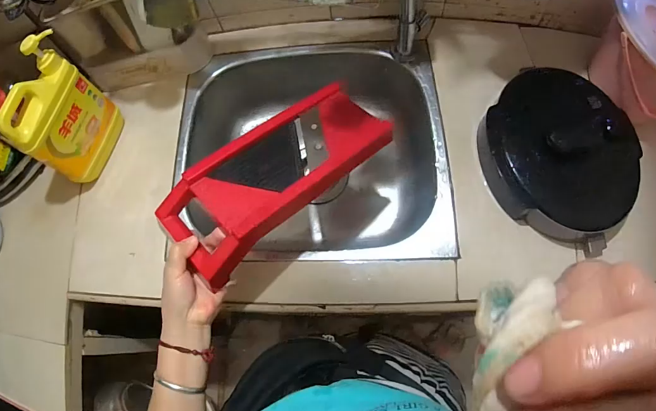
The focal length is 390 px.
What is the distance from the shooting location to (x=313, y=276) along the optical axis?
515 mm

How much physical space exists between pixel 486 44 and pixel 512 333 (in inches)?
25.67

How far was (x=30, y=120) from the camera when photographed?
1.325 ft

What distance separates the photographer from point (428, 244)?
1.676 ft

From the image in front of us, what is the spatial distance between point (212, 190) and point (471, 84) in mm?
431

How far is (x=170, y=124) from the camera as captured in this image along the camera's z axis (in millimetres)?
601

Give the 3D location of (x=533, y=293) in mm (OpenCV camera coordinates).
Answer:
(53, 21, 87)

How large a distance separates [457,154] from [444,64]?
163mm

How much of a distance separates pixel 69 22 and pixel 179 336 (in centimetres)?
53.1

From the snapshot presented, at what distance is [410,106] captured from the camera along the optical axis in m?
0.69

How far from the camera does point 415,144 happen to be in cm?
67.2

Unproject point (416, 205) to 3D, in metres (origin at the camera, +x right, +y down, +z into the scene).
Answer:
(0.153, 0.000, 0.654)

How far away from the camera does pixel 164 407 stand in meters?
0.35

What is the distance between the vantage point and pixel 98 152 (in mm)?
557

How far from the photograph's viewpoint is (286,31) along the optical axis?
24.56 inches

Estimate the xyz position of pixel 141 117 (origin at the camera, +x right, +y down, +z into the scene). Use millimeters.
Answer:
(-321, -159, 610)
